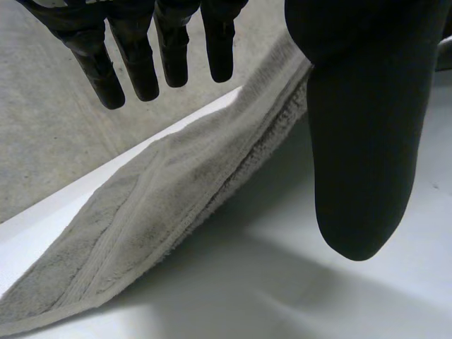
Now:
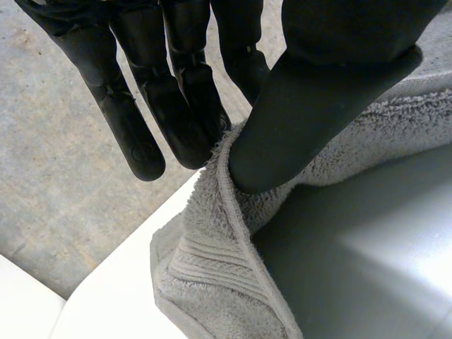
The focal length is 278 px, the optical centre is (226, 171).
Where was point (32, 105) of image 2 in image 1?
out of view
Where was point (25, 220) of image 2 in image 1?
out of view
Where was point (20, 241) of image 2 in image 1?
out of view
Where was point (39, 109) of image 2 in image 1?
out of view
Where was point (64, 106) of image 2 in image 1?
out of view
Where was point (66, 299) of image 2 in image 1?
out of view
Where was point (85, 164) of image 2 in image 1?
out of view
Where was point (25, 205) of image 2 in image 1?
out of view
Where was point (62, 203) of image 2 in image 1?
out of view
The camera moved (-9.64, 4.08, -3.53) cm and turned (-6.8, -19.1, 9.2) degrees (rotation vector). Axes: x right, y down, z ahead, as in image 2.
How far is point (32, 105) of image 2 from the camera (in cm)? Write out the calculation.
Same point in image 1: out of view, so can't triangulate
Depth ≈ 51.9 cm
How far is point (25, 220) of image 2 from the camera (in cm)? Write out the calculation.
Same point in image 1: out of view, so can't triangulate
Depth ≈ 53.9 cm
